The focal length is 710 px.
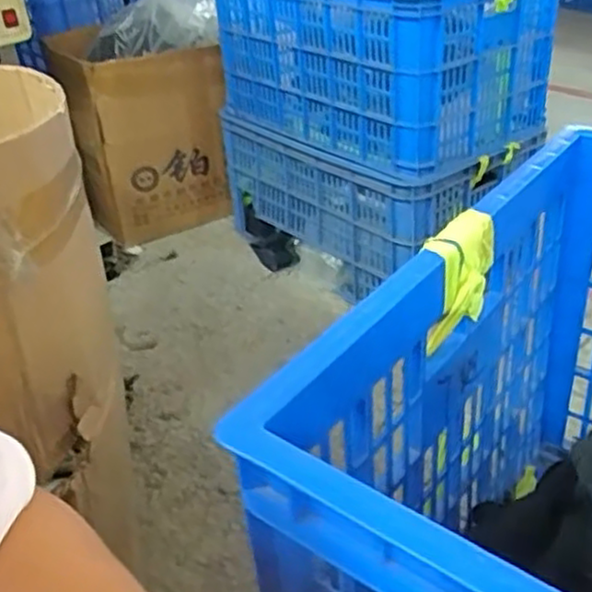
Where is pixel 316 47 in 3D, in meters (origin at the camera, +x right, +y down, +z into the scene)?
(0.035, -0.432, 1.198)

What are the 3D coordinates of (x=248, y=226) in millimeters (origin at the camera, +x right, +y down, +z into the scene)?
(-108, -158, 1600)

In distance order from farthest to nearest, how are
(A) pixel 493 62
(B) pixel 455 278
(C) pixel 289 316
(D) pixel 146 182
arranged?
(D) pixel 146 182, (C) pixel 289 316, (A) pixel 493 62, (B) pixel 455 278

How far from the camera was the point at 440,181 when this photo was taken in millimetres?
1179

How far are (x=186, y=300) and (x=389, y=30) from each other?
659mm

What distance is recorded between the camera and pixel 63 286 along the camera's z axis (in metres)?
0.591

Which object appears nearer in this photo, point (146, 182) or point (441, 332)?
point (441, 332)

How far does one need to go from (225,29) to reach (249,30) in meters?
0.094

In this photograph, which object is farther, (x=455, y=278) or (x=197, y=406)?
(x=197, y=406)

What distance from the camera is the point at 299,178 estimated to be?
1378 mm

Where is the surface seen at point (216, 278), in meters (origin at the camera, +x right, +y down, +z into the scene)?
(-0.164, -0.039, 1.484)

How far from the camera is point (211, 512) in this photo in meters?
1.033

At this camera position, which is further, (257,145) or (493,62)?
(257,145)

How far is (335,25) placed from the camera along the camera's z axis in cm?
113.7

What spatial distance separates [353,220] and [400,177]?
0.523 ft

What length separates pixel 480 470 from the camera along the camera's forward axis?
85.5 centimetres

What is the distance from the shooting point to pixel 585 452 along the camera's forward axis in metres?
0.541

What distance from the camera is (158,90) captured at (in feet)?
4.793

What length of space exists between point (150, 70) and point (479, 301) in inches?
39.92

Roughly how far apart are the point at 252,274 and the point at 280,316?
0.548 feet

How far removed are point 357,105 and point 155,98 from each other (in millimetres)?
486

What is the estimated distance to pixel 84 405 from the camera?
24.46 inches

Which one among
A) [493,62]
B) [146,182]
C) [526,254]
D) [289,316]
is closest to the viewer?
[526,254]
